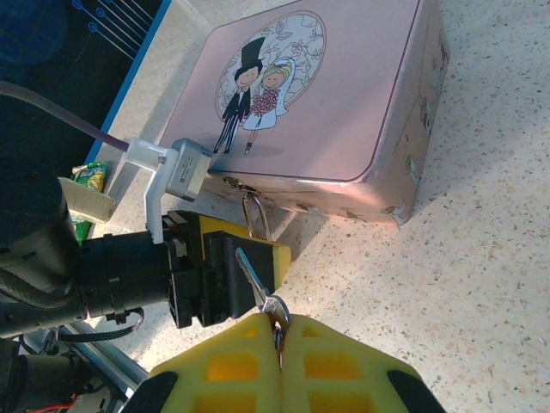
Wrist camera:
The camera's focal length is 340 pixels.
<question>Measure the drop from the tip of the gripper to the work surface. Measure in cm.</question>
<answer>17.3</answer>
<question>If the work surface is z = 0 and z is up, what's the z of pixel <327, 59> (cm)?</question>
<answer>8.6</answer>
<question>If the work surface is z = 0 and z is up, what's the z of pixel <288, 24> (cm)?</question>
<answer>8.7</answer>
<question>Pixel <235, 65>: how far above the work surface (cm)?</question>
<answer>8.6</answer>
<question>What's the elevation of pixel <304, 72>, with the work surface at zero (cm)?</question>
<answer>8.6</answer>
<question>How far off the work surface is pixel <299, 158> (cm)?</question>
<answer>8.6</answer>
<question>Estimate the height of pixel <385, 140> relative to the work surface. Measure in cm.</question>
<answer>8.3</answer>
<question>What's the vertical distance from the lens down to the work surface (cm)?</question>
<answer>25.6</answer>
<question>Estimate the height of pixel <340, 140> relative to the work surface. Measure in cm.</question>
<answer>8.6</answer>
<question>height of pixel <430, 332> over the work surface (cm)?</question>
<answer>0.0</answer>
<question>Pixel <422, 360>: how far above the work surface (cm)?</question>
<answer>0.0</answer>
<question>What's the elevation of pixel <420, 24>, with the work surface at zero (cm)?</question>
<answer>8.3</answer>
